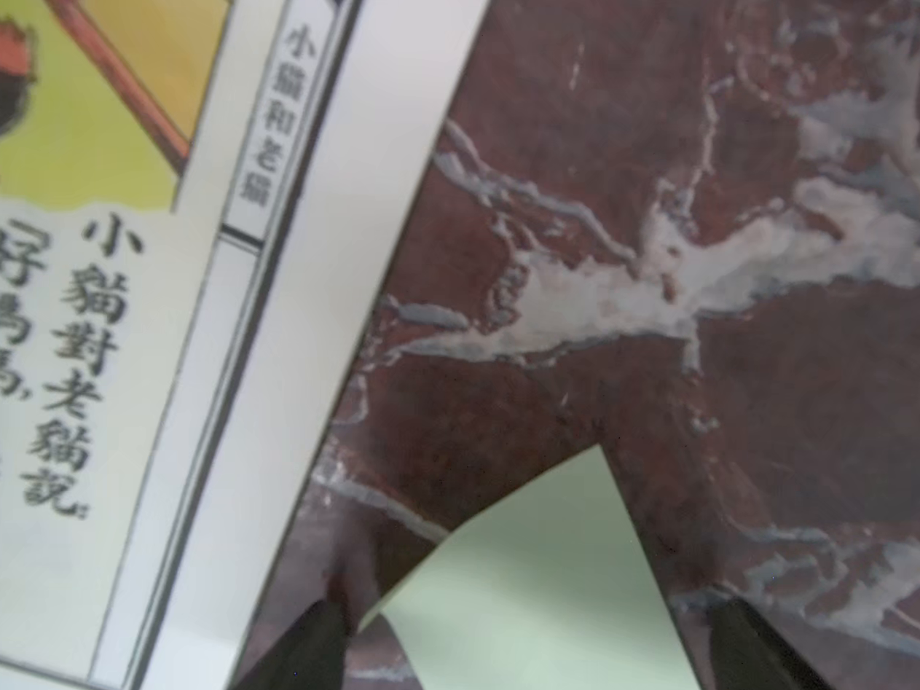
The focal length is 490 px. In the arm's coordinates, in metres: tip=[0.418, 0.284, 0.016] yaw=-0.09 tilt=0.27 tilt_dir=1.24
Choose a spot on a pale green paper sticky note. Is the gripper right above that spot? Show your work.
Pale green paper sticky note: at (531, 622)
Going straight down, the gripper lands at: (528, 613)
Offset right in the image: about 0.000 m
Offset up in the image: about -0.002 m
Image right, in the arm's axes = (cos(yaw), sin(yaw)) = (cos(-0.09), sin(-0.09)) = (0.996, -0.090)
Image up, in the arm's axes = (-sin(yaw), cos(yaw)) = (0.090, 0.996)
Move = offset right * image right + offset up * image up = 0.000 * (0.996, -0.090) + (-0.002) * (0.090, 0.996) = (0.000, -0.002) m
Goal = tip + move = (0.418, 0.284) + (0.000, -0.002) = (0.418, 0.282) m
Distance to move = sqrt(0.000^2 + (-0.002)^2) = 0.002 m
Lined up (within 0.02 m)? 0.002 < 0.02, so yes
